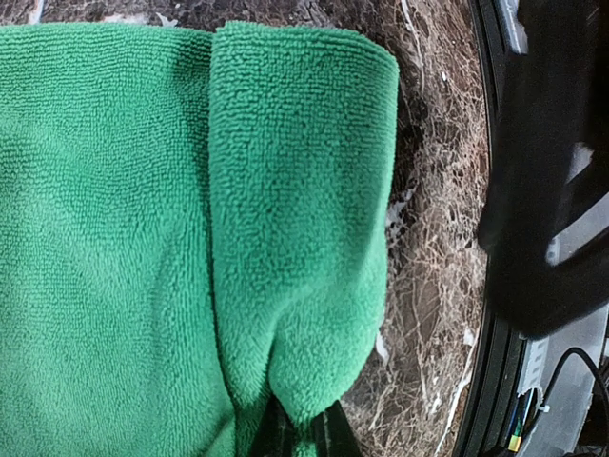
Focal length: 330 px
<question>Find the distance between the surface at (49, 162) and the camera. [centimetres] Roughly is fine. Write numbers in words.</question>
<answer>seven centimetres</answer>
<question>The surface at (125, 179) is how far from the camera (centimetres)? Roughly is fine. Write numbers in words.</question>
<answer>eight centimetres</answer>
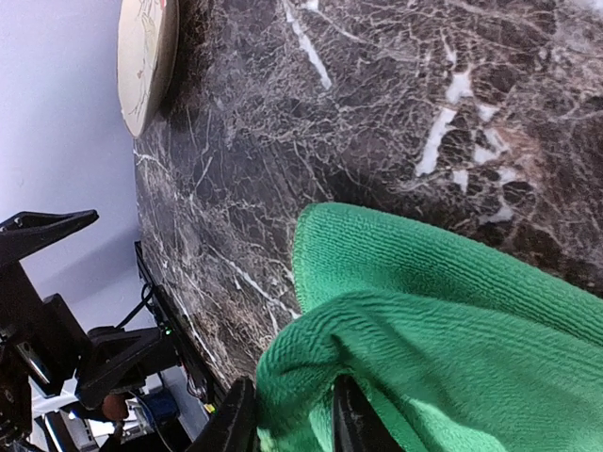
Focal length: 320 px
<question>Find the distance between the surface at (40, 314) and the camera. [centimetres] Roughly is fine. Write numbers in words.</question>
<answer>eighteen centimetres</answer>
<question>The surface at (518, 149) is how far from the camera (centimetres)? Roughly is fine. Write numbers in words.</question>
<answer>eight centimetres</answer>
